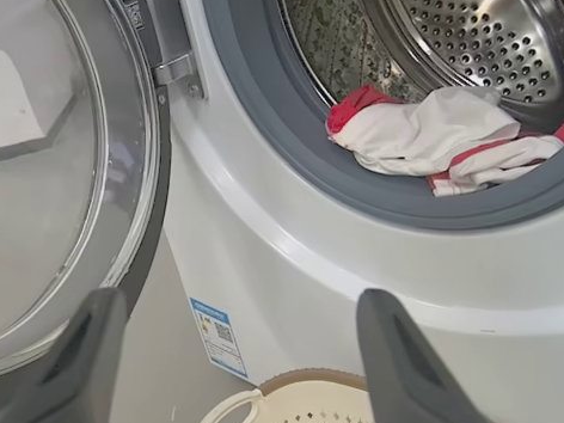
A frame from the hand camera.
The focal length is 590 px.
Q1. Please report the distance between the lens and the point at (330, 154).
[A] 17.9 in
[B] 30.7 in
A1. A

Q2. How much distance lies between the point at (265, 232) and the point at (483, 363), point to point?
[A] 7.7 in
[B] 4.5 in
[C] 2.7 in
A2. A

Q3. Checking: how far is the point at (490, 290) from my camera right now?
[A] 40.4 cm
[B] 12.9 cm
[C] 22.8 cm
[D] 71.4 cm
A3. A

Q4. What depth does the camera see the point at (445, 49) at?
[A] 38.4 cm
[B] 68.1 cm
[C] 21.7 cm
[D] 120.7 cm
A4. B

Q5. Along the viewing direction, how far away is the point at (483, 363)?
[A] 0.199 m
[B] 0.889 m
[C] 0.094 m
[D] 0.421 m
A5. D

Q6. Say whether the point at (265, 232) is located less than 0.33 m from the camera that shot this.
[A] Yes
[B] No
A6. B

